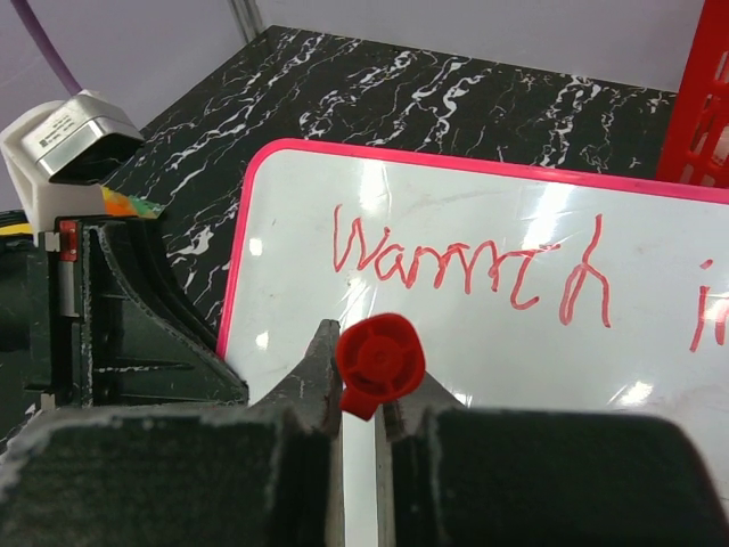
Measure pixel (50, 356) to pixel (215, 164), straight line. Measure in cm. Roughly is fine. 37 centimetres
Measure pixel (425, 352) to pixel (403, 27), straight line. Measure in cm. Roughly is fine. 56 centimetres
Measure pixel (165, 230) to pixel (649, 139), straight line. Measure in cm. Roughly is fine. 53 centimetres
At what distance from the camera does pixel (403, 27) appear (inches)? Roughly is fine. 25 inches
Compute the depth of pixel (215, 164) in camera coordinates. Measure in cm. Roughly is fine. 54 centimetres
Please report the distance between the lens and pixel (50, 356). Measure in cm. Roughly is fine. 22 centimetres
